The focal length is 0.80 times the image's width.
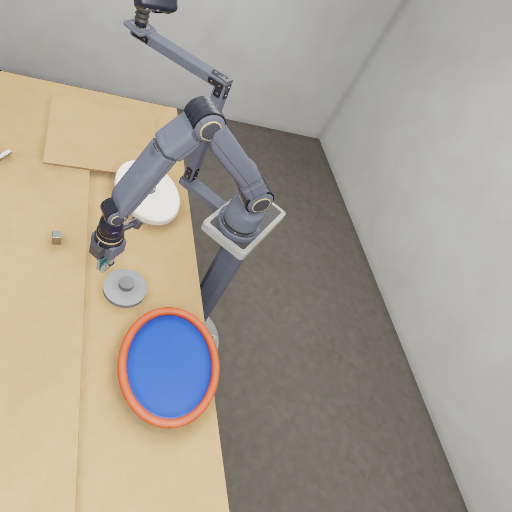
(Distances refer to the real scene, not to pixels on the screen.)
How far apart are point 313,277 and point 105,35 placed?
6.481 ft

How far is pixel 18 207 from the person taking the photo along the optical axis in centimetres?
119.6

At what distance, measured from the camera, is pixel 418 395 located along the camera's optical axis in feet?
7.846

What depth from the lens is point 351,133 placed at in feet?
10.428

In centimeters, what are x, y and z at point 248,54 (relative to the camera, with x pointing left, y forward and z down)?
(5.1, 284.2, -137.6)

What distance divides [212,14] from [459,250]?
2.033m

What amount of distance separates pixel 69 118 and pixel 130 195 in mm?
791

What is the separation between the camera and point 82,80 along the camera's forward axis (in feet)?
9.106

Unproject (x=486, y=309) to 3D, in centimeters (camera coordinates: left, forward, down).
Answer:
(-114.5, 206.7, 26.6)

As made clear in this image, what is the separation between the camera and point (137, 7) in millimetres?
925

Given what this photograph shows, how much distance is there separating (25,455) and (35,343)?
25.0 centimetres

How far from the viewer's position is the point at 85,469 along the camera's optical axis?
0.901 m

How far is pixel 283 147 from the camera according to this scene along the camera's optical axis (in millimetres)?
3319

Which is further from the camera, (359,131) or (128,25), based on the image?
(359,131)

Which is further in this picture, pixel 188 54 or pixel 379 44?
pixel 379 44

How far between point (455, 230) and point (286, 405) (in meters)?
1.298

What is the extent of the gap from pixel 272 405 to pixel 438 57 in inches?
85.96

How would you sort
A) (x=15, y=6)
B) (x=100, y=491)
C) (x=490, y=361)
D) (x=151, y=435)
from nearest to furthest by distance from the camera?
1. (x=100, y=491)
2. (x=151, y=435)
3. (x=490, y=361)
4. (x=15, y=6)

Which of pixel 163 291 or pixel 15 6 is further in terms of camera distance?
pixel 15 6

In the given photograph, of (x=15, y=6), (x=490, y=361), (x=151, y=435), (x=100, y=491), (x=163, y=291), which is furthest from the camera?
(x=15, y=6)

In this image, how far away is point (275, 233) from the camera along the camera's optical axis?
8.909ft

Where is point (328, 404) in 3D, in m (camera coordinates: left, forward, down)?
(-0.372, 2.136, 0.762)

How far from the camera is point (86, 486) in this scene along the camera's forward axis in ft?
2.901
